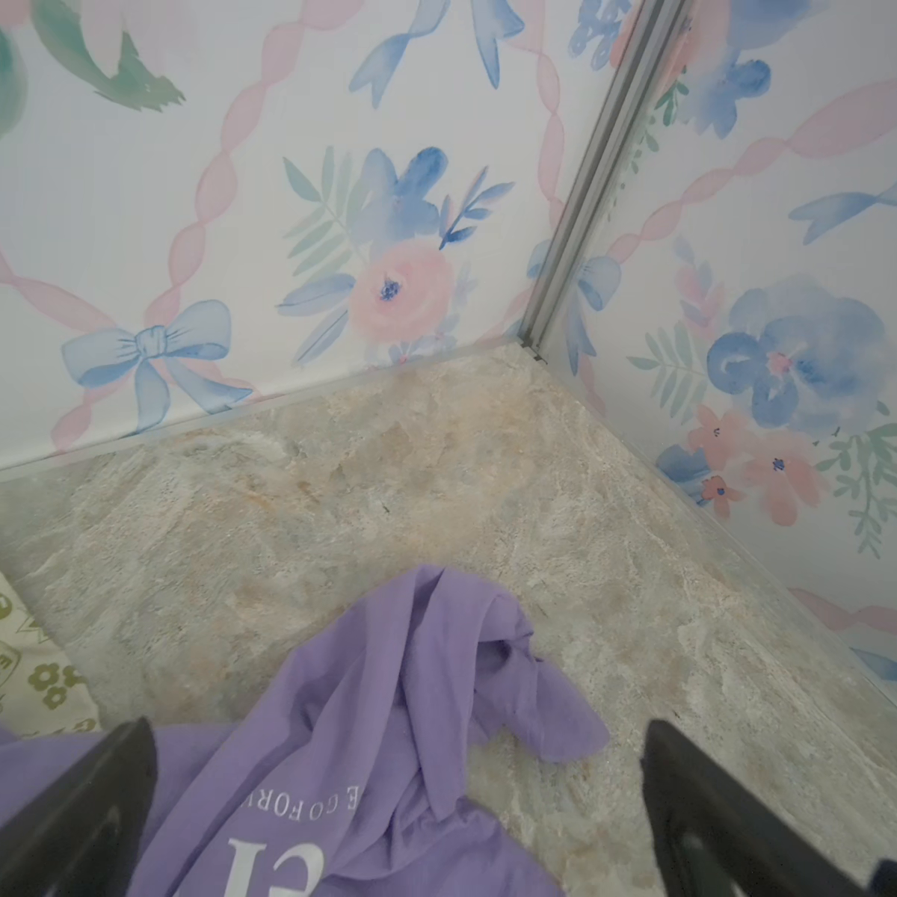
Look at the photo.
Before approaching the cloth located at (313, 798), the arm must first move 3.9 cm to the left and 16.8 cm down.
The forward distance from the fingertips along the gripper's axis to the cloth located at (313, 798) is 9.4 cm.
